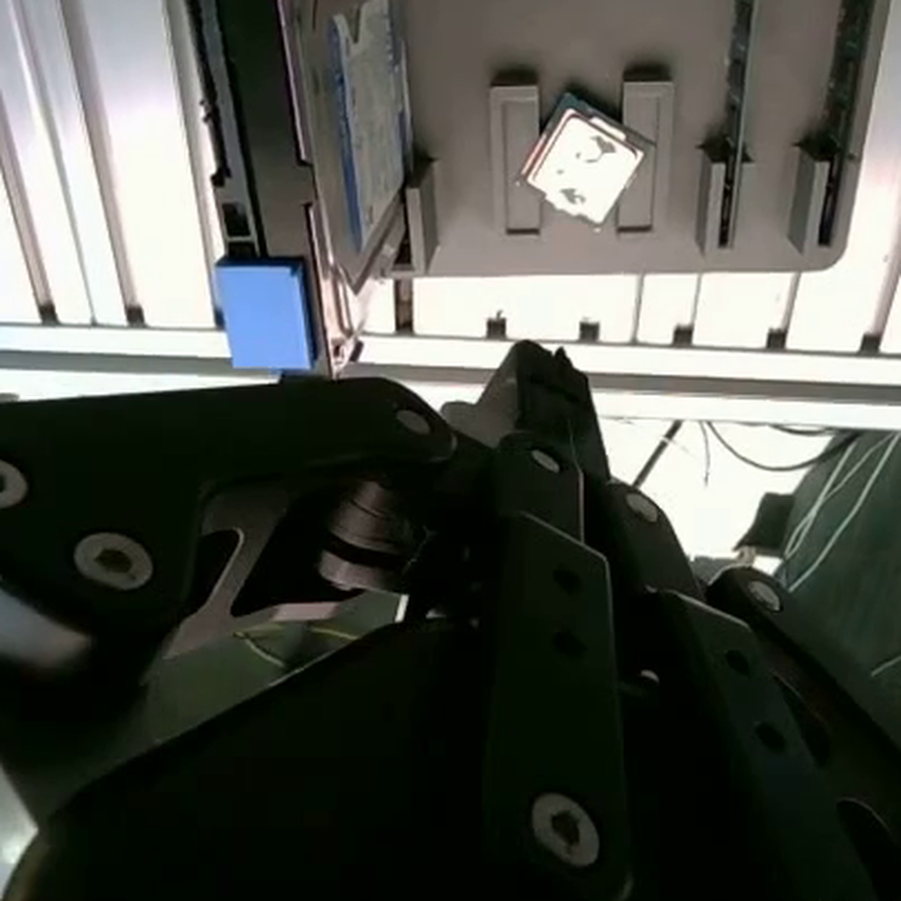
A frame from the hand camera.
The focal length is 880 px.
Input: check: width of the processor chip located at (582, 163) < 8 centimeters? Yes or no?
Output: yes
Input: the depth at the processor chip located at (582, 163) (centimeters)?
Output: 32.1 centimeters.
